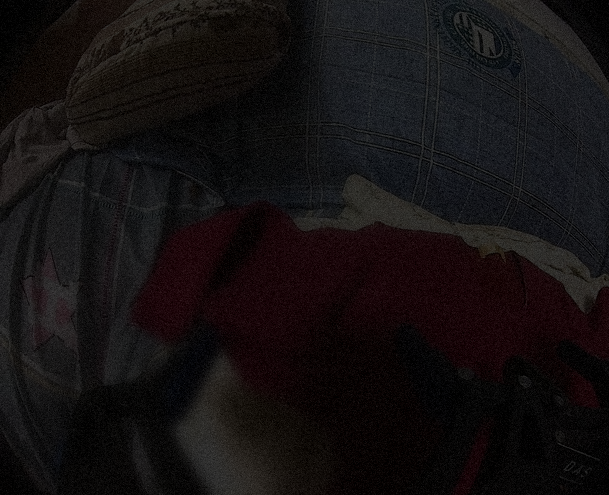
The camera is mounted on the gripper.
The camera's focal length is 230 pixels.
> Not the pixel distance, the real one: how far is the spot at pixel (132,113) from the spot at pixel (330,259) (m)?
0.247
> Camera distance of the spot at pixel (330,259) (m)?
0.177
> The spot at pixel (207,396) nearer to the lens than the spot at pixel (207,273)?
Yep.
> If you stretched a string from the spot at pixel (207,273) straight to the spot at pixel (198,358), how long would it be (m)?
0.101
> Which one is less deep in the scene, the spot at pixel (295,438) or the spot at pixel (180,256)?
spot at pixel (295,438)
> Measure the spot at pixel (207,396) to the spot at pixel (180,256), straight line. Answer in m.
0.127
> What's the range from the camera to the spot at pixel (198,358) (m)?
0.085
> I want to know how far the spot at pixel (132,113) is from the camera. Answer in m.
0.151
